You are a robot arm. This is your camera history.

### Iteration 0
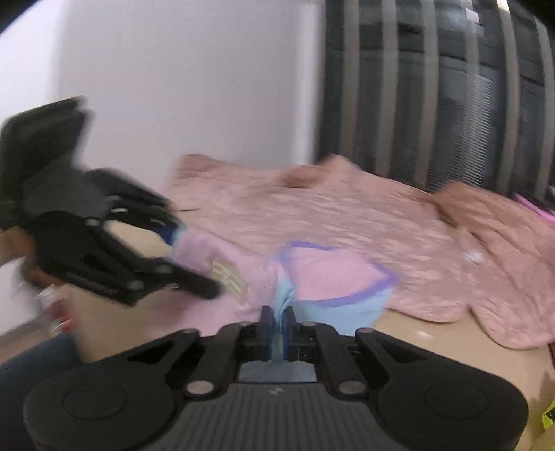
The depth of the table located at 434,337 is 241 millimetres.

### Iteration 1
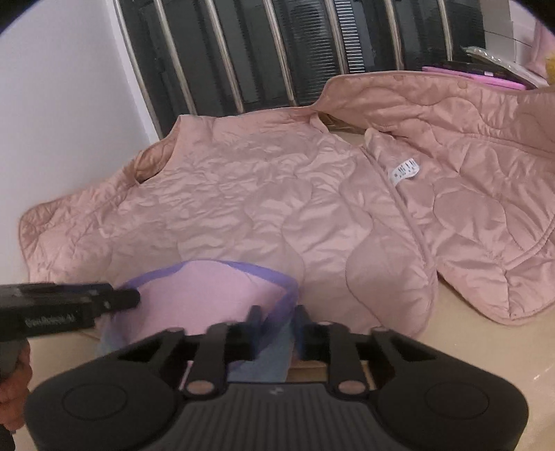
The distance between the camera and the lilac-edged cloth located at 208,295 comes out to 201 millimetres.
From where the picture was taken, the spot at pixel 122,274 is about 253 millimetres away.
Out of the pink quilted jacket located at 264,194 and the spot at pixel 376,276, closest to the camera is the spot at pixel 376,276.
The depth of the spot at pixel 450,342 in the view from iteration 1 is 131 millimetres.
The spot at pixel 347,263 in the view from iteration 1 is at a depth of 196 millimetres.
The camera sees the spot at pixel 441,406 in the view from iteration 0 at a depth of 44 millimetres.
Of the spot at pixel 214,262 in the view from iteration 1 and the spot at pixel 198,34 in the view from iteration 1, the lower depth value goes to the spot at pixel 214,262 in the view from iteration 1.
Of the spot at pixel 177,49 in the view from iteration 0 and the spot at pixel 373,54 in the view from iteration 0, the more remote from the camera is the spot at pixel 373,54 in the view from iteration 0.
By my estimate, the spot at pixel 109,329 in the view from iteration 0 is 226 millimetres from the camera.
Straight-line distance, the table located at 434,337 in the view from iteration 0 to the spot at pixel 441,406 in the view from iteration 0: 246 millimetres.
